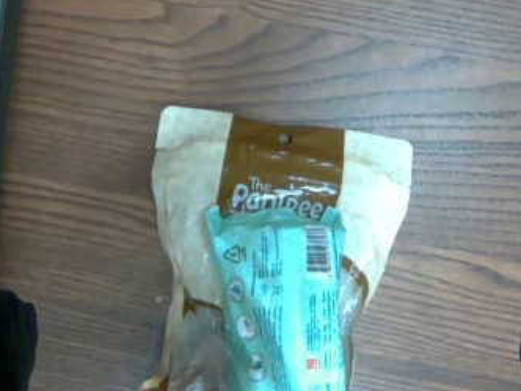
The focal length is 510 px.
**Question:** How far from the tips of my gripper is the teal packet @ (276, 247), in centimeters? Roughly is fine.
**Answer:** About 17 cm.

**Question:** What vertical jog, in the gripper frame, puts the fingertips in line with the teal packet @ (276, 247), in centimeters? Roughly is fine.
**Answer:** Down by 9 cm.

